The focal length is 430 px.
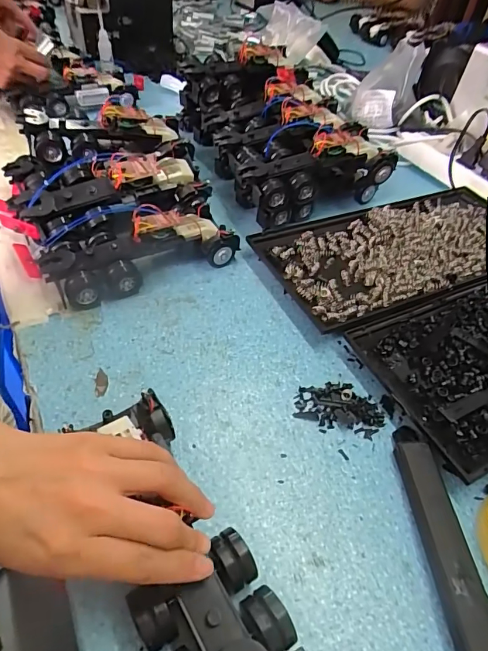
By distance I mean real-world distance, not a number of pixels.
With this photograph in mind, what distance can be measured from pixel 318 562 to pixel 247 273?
288 mm

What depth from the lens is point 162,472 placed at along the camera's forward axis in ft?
0.764

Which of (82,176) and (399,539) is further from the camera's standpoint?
(82,176)

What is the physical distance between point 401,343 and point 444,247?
0.172 m

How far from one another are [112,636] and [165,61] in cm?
102.5

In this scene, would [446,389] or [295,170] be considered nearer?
[446,389]

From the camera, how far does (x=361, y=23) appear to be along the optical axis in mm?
1172

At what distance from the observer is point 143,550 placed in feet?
0.684

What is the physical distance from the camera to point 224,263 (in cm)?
46.8

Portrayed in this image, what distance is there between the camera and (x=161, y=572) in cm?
21.0

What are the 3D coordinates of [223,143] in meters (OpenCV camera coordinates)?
(-0.026, -0.229, 0.541)

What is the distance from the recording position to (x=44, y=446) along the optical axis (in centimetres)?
23.0

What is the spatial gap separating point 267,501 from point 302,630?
0.077 m

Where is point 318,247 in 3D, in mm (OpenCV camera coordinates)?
(87, -91, 499)

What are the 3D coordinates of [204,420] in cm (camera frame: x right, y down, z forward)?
(-3.1, 7.5, 34.3)

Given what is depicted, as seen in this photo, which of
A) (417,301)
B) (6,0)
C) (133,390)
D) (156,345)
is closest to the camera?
(133,390)

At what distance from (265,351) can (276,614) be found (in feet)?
0.691

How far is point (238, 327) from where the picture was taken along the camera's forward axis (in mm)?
415

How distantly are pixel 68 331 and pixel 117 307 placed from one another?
5.1cm

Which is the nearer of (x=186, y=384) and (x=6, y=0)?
(x=186, y=384)

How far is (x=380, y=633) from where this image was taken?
0.847 feet

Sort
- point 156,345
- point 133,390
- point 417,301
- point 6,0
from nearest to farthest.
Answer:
1. point 133,390
2. point 156,345
3. point 417,301
4. point 6,0

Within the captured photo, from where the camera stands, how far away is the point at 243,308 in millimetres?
433
